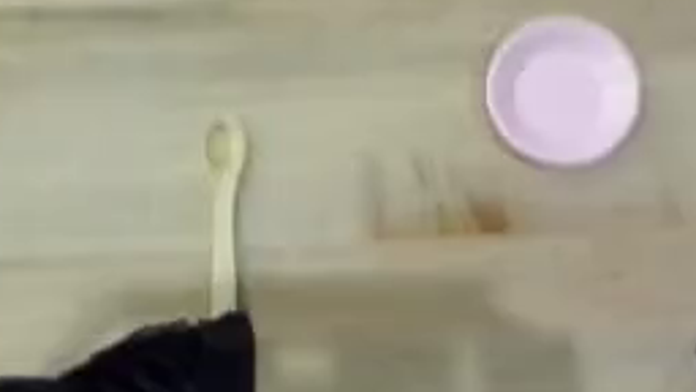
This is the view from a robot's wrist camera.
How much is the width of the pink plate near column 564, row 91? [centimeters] 8.0 cm
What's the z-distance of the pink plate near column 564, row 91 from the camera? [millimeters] 521 mm
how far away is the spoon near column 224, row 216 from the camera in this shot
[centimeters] 52.5 cm
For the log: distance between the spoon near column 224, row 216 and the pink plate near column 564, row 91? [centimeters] 19.1 cm
